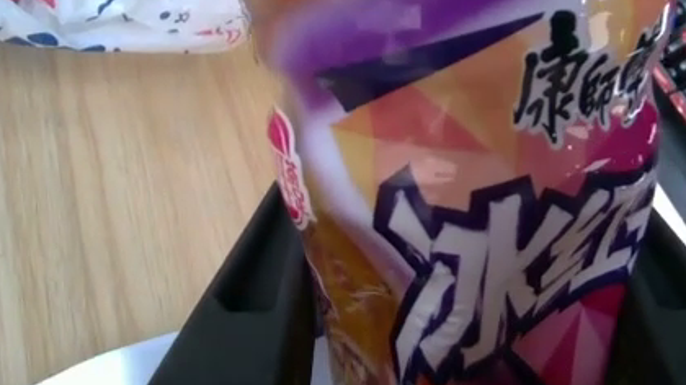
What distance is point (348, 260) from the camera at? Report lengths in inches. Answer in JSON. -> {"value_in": 3.1}
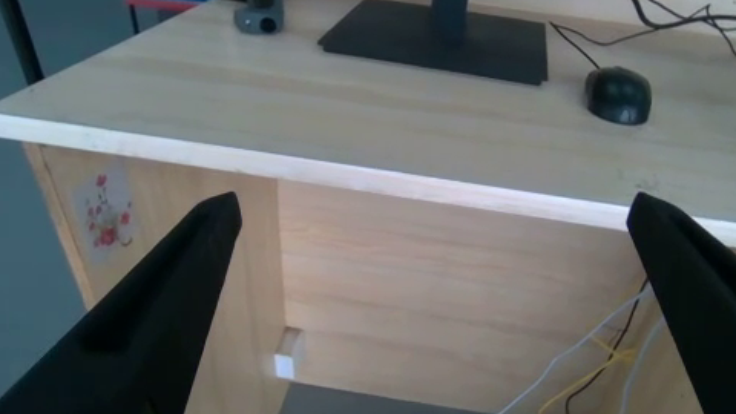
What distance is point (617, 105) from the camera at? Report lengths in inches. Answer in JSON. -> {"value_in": 16.1}
